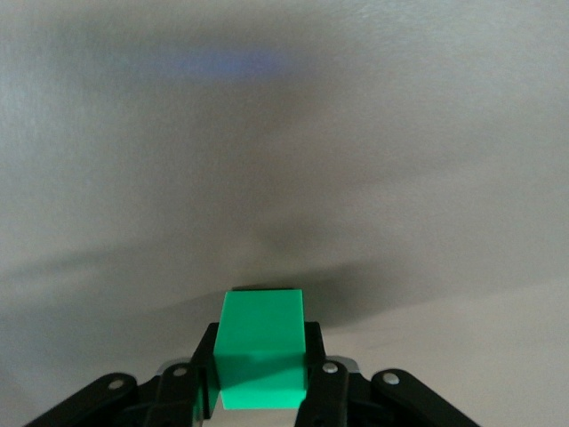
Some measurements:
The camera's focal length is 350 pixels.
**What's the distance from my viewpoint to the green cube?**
The camera is 0.13 m from the green cube.

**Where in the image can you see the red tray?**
I'd need a view that shows the red tray, and this one doesn't.

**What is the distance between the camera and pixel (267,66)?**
Close to 0.12 m.

